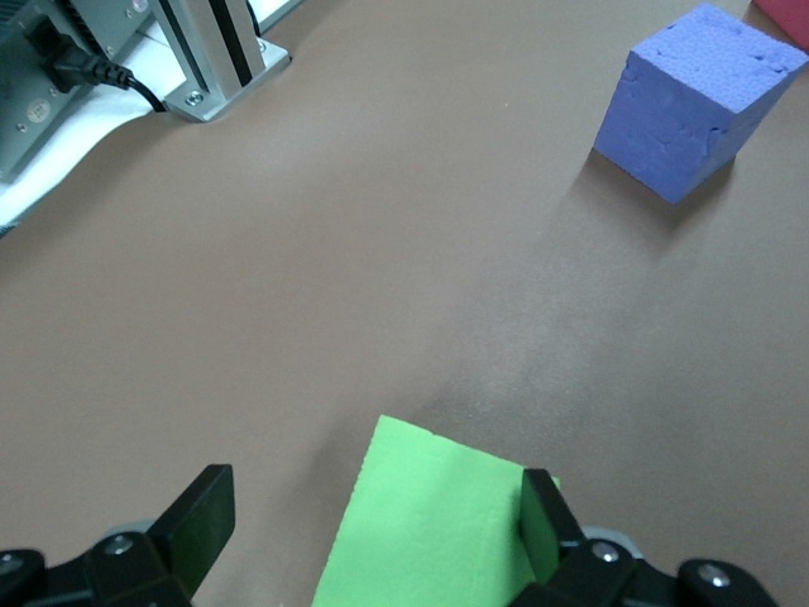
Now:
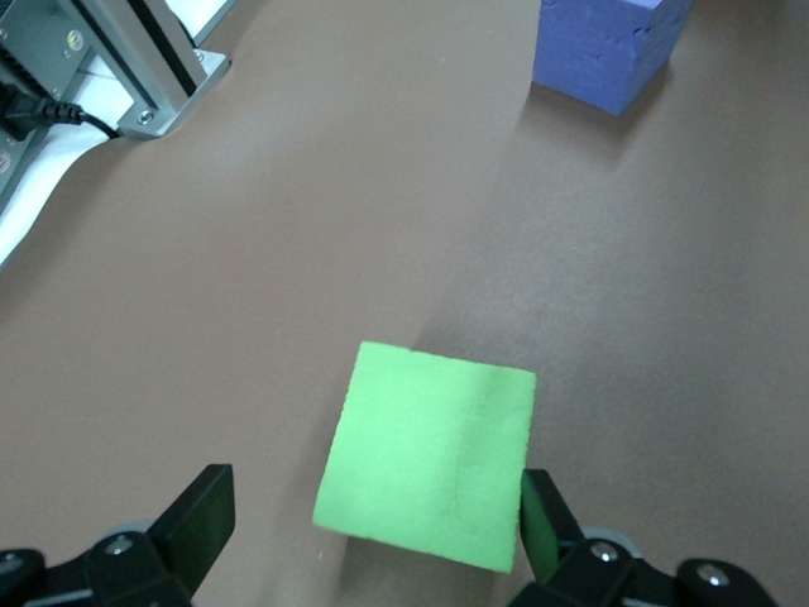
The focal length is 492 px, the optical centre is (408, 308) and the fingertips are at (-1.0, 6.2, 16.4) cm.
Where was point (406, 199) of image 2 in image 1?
[441, 244]
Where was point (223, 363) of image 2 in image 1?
[225, 373]
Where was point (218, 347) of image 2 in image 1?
[223, 355]
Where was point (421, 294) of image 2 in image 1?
[438, 349]
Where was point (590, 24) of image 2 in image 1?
[667, 110]
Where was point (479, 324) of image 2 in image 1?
[490, 395]
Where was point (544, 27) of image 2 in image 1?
[617, 100]
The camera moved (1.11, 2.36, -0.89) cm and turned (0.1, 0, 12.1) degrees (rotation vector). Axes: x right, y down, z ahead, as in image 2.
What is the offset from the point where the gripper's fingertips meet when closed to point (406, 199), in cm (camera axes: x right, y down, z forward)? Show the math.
In image 1: (441, 244)
Lens distortion: small
Corrected for the turn = (441, 244) rotated by (-0.1, 0, -12.1) degrees = (427, 239)
Shift in y = 239 - 199 = 40 px
Pixels from centre = 239 - 308 = -69 px
Depth = (focal length × move down - pixels from centre × move ahead) / shift = (492 × 2.36 - (-69) × (-0.89)) / 40 = (1161.12 - 61.41) / 40 = 1099.71 / 40 = 27.5 cm
Right of the camera = (x - centre x) × depth / focal length = (406 - 408) × 27.5 / 492 = -0.1 cm
Down from the camera = (y - centre y) × depth / focal length = (199 - 308) × 27.5 / 492 = -6.1 cm
From the fingertips = (right, down, depth) - fingertips = (-0.1, -6.1, 27.5) - (-1.0, 6.2, 16.4) = (0.9, -12.3, 11.1) cm
Is that point where the fingertips would close? no
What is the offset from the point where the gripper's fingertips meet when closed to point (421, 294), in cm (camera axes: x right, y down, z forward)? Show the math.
In image 1: (438, 349)
Lens distortion: small
Corrected for the turn = (438, 349) rotated by (-0.1, 0, -12.1) degrees = (446, 343)
Shift in y = 343 - 294 = 49 px
Pixels from centre = 343 - 308 = 35 px
Depth = (focal length × move down - pixels from centre × move ahead) / shift = (492 × 2.36 - 35 × (-0.89)) / 49 = (1161.12 - (-31.15)) / 49 = 1192.27 / 49 = 24.3 cm
Right of the camera = (x - centre x) × depth / focal length = (421 - 408) × 24.3 / 492 = 0.6 cm
Down from the camera = (y - centre y) × depth / focal length = (294 - 308) × 24.3 / 492 = -0.7 cm
From the fingertips = (right, down, depth) - fingertips = (0.6, -0.7, 24.3) - (-1.0, 6.2, 16.4) = (1.6, -6.9, 7.9) cm
Is that point where the fingertips would close? no
